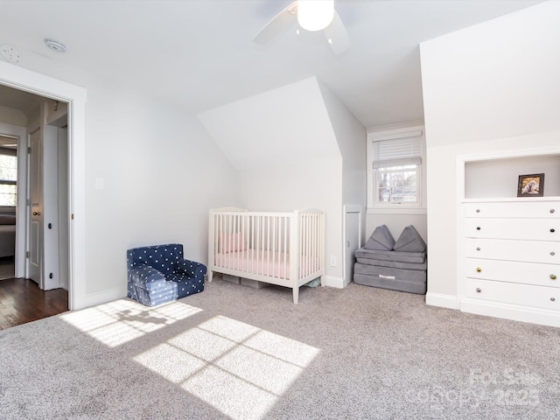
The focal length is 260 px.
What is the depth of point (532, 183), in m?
2.414
